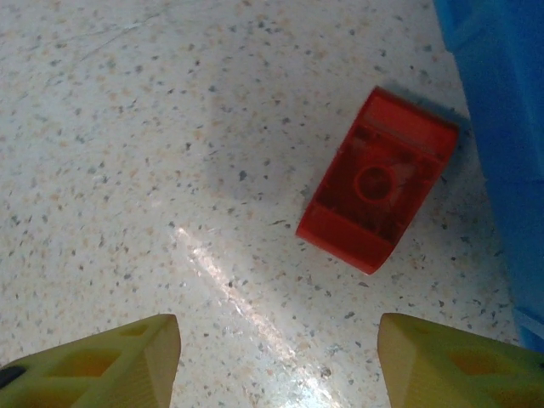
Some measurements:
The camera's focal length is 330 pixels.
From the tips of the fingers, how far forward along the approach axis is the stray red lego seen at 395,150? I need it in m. Approx. 0.039 m
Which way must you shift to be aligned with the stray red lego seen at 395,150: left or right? Right
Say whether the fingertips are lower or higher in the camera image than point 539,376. Higher
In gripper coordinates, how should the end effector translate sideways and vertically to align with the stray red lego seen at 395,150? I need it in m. 0.039 m right, 0.040 m up
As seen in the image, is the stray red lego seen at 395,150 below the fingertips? No
